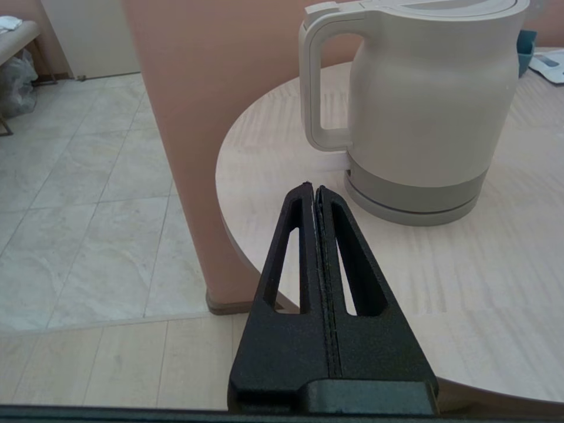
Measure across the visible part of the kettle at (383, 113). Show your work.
Physical span ≈ 17.8 cm
Endpoints: (301, 113), (507, 113)
Span in the image = 507 − 301 = 206 px
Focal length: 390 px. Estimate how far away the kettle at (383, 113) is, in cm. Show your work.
Depth = focal length × physical span / span in the image = 390 × 17.8 / 206 = 33.7 cm
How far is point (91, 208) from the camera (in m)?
1.615
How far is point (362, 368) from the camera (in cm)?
7.3
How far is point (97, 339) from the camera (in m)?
1.166
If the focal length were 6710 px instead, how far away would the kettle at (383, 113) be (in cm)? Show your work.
Depth = focal length × physical span / span in the image = 6710 × 17.8 / 206 = 579.8 cm
